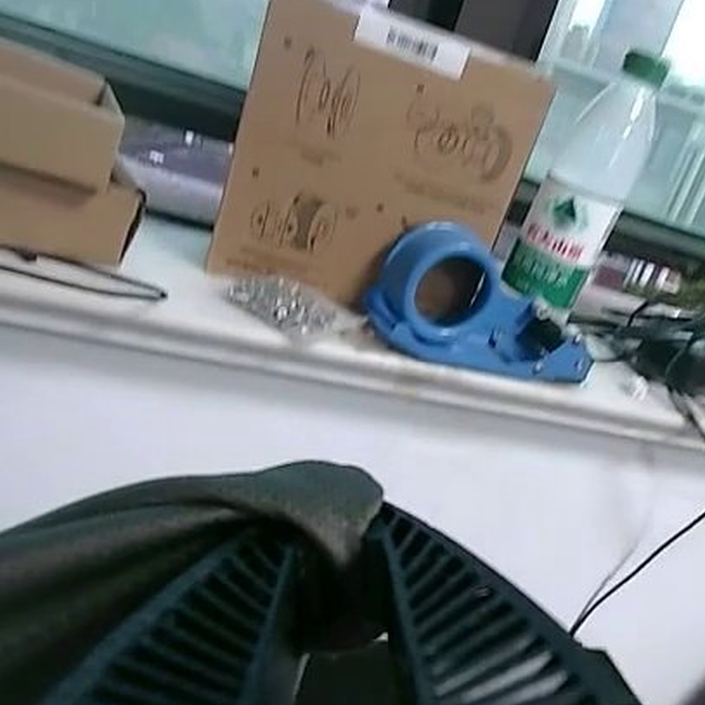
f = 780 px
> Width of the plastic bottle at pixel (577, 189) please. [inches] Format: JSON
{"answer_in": 2.3}
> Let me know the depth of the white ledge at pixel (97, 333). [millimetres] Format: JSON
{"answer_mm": 475}
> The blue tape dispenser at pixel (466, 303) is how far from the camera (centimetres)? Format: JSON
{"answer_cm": 58.0}
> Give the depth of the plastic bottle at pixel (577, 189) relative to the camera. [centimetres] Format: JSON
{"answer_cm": 58.3}
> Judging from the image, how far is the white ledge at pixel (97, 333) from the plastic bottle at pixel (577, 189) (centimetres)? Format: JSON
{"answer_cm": 35.3}
